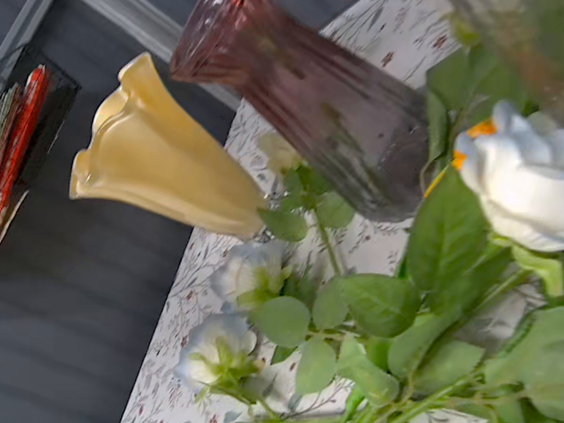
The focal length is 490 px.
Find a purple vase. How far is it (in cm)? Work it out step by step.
Location: (344, 112)
Edge pixels: (199, 0), (423, 164)
Size in pixels = sqrt((423 - 199)^2 + (164 - 0)^2) = 278 px
Real size ≈ 20.0 cm
Distance from the camera = focal length * real size / size in pixels = 490 * 20.0 / 278 = 35.3 cm
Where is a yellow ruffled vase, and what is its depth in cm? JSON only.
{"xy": [154, 161], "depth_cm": 45.7}
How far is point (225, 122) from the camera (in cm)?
95.5
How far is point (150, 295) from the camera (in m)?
0.842
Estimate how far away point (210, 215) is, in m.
0.509
